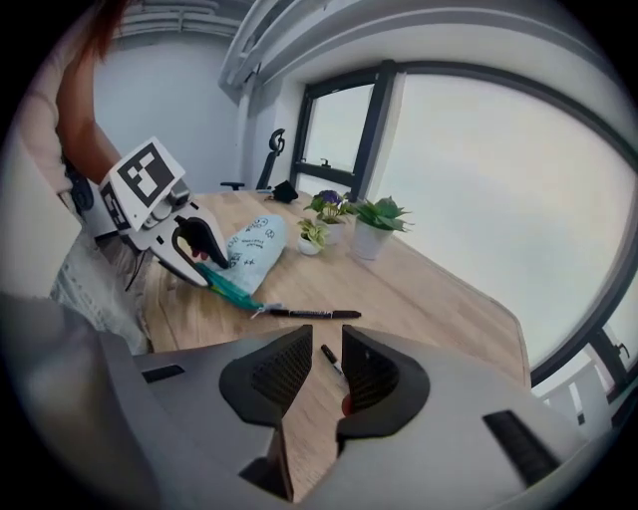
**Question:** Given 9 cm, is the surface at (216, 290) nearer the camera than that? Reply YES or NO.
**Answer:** NO

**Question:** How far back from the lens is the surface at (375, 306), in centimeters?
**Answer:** The surface at (375, 306) sits about 26.3 cm away.

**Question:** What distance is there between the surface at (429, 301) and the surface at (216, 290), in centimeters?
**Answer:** About 41.8 cm.

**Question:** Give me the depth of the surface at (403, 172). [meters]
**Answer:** The depth is 0.808 m.

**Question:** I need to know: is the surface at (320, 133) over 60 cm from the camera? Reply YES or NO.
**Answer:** YES

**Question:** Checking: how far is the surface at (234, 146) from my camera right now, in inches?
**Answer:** 60.4 in from the camera.

